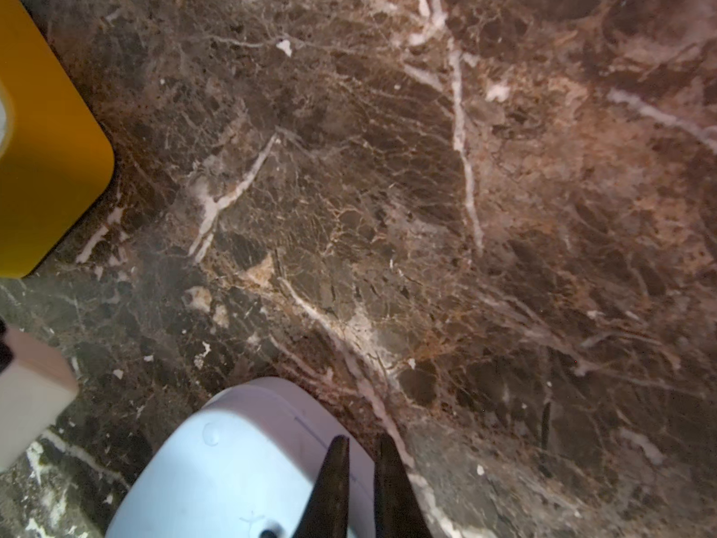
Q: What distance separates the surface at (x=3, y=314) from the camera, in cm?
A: Roughly 17.5cm from the viewpoint.
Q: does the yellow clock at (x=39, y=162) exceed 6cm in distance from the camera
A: Yes
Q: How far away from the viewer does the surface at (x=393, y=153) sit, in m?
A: Estimated at 0.134m.
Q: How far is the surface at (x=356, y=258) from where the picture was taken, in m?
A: Close to 0.134m.
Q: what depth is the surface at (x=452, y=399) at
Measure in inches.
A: The surface at (x=452, y=399) sits about 4.8in away.
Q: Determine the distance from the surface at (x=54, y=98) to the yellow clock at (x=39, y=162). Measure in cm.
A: Close to 3.8cm.
